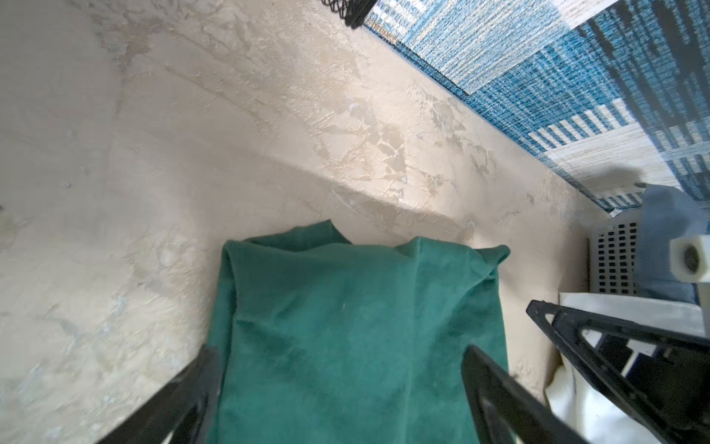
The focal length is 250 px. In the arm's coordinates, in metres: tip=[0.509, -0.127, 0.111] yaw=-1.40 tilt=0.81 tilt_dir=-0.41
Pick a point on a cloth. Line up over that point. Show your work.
Cloth: pixel (381, 329)
Where the gripper would land: (272, 316)
Gap right in the picture ~ 0.054 m
Gap up in the picture ~ -0.004 m
Picture right, in the arm's axes = (cos(yaw), sin(yaw)) = (cos(-1.40), sin(-1.40)) = (0.170, -0.985)
Picture up, in the arm's axes = (-sin(yaw), cos(yaw)) = (0.985, 0.170)
Move = gap right * picture right + gap up * picture up = 0.054 * (0.170, -0.985) + (-0.004) * (0.985, 0.170) = (0.005, -0.054) m
Target = tip + move = (0.509, -0.127) + (0.005, -0.054) = (0.514, -0.181) m
Distance to move = sqrt(0.005**2 + (-0.054)**2) = 0.054 m
Already lined up (within 0.02 m)? 0.054 >= 0.02, so no
